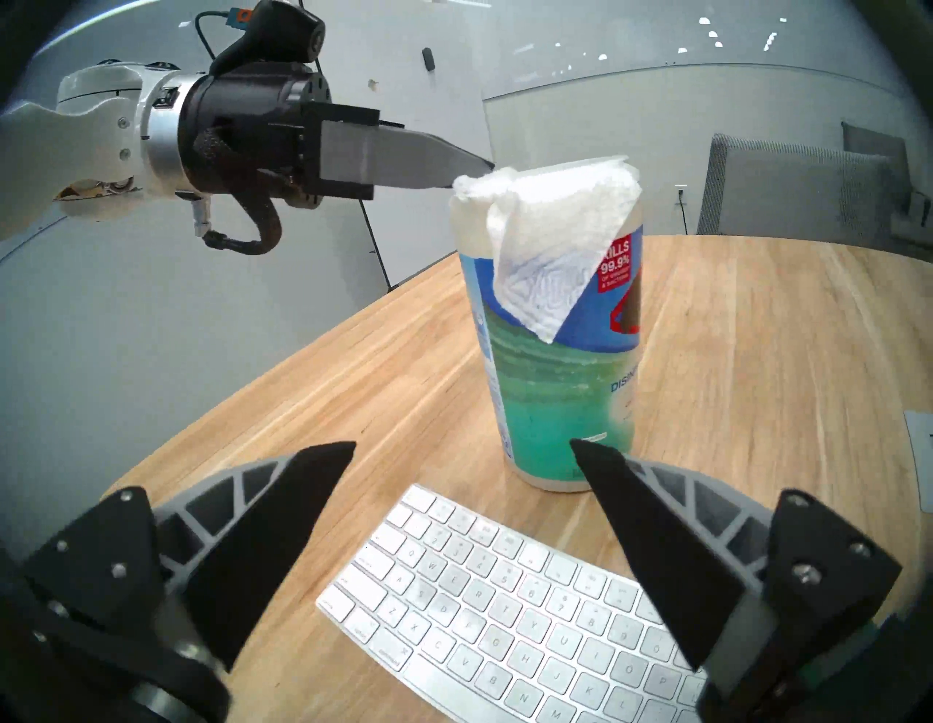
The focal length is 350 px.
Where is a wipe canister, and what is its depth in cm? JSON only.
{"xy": [565, 390], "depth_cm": 20.3}
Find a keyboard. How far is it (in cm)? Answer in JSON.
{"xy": [497, 626], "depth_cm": 18.7}
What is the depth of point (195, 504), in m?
0.066
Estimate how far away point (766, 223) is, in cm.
70.7
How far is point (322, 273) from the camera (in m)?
1.872
